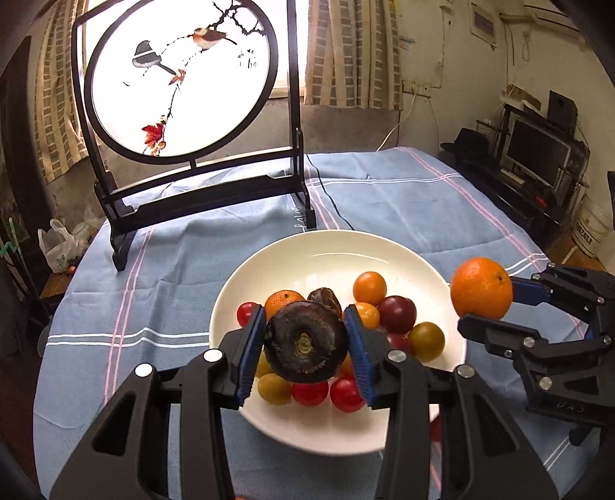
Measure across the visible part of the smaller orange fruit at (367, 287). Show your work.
Real span: about 3.5 cm
Endpoints: (353, 284), (386, 291)
Span in pixels = sqrt((386 - 353)^2 + (291 - 284)^2) = 34 px
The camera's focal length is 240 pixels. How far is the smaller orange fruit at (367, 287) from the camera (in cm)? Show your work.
Distance = focal length * real span / span in pixels = 240 * 3.5 / 34 = 24.7 cm
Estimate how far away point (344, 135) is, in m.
1.012
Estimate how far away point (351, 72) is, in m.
0.676
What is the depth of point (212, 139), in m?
0.308
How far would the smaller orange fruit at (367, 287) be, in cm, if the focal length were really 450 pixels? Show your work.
Distance = focal length * real span / span in pixels = 450 * 3.5 / 34 = 46.3 cm
